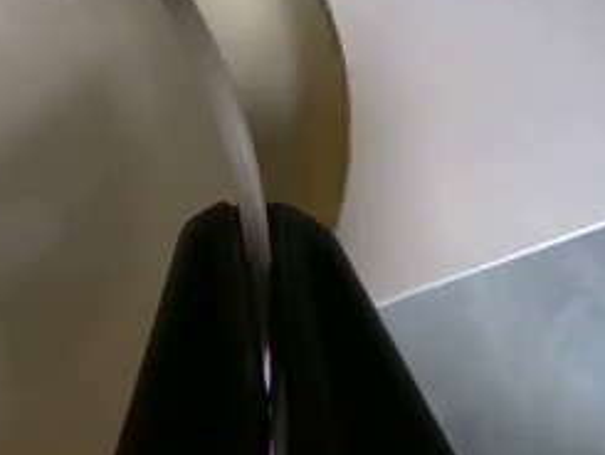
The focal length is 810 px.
- Depth to pixel [537, 429], please.
1. 57.1 cm
2. 93.6 cm
- 1.
- How far back from the lens is pixel [584, 48]?
1. 37.5 cm
2. 18.2 cm
- 2.
- Tell me how far it is between pixel [584, 278] and pixel [16, 201].
1. 45.8 cm
2. 24.5 cm
- 1.
- Taking 9 cm as the threshold, is pixel [16, 201] beyond it from the camera?
1. No
2. Yes
- 2.
